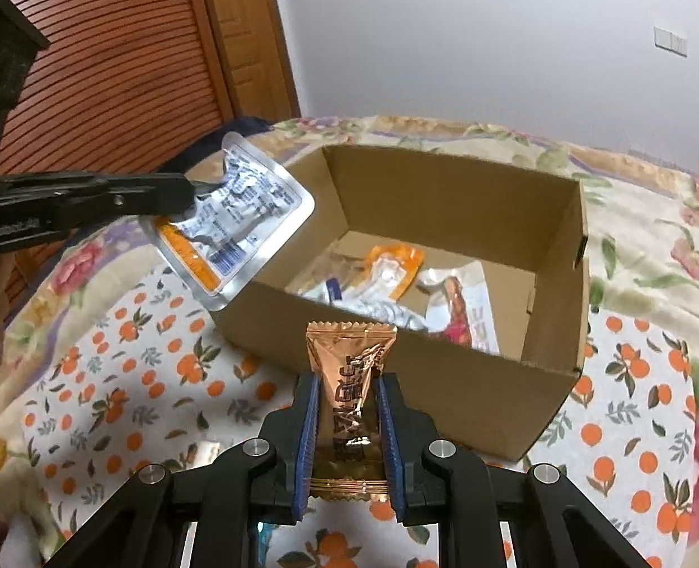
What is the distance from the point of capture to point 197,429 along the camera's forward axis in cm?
27.2

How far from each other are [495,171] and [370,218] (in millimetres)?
177

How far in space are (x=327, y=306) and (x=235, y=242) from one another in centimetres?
6.1

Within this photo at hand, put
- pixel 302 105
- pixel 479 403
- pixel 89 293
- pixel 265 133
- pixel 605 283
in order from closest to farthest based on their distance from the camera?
pixel 479 403, pixel 605 283, pixel 89 293, pixel 265 133, pixel 302 105

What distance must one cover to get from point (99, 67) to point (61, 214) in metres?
0.792

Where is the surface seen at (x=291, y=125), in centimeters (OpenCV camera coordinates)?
(-17.4, -48.2, 96.2)

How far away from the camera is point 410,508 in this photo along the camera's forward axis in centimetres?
6.3

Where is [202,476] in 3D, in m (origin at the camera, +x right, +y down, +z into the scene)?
(-0.036, 0.047, 0.070)

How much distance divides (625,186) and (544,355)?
628mm

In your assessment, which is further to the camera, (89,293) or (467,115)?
(467,115)

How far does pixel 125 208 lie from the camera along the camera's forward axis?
131 mm

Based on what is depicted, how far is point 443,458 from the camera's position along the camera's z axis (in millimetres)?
73

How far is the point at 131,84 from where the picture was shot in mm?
610

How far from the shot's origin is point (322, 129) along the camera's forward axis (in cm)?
90.7

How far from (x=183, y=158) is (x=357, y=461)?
83.6cm

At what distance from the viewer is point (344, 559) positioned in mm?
179

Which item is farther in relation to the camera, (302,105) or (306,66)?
(302,105)

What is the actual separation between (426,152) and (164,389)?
0.374 metres

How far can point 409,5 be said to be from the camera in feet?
3.975

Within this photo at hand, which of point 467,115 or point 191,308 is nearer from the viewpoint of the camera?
point 191,308

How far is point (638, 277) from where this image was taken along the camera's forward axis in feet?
1.174

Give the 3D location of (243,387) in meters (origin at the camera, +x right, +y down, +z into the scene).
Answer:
(-0.100, 0.097, 0.304)

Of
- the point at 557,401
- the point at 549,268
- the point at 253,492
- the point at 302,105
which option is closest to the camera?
the point at 253,492
